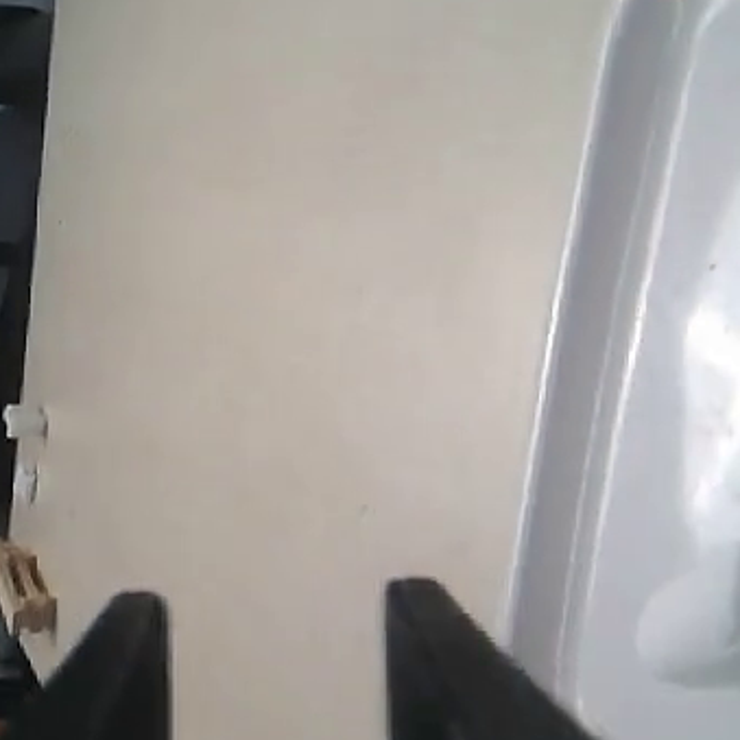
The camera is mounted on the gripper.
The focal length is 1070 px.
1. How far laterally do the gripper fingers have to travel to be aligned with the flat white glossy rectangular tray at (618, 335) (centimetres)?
Just about 7.7 centimetres to the right.
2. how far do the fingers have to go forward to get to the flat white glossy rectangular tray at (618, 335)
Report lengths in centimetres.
12.1 centimetres in the pointing direction.
